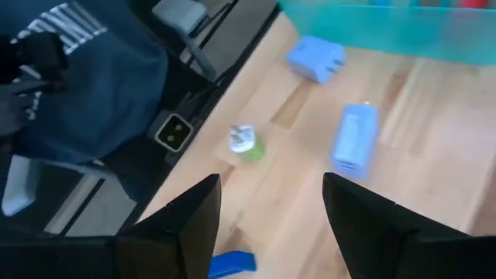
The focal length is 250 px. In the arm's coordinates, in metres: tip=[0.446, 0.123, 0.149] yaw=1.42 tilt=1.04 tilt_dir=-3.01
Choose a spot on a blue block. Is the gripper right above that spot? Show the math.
Blue block: pixel (315, 56)
Going straight down, the gripper lands at: (338, 249)
Error right in the picture ≈ 0.020 m (measured parallel to the ground, though from here the point appears left of the landing spot)
Error up in the picture ≈ 0.208 m
Picture right, in the arm's axes = (cos(yaw), sin(yaw)) = (cos(1.42), sin(1.42)) = (0.150, 0.989)
Picture up, in the arm's axes = (-sin(yaw), cos(yaw)) = (-0.989, 0.150)
Move = error right × picture right + error up × picture up = 0.020 × (0.150, 0.989) + 0.208 × (-0.989, 0.150) = (-0.203, 0.051) m
New position = tip + move = (0.446, 0.123) + (-0.203, 0.051) = (0.243, 0.174) m
Length of the move = √((-0.203)² + 0.051²) = 0.209 m
Lined up (within 0.02 m)? 0.209 ≥ 0.02, so no
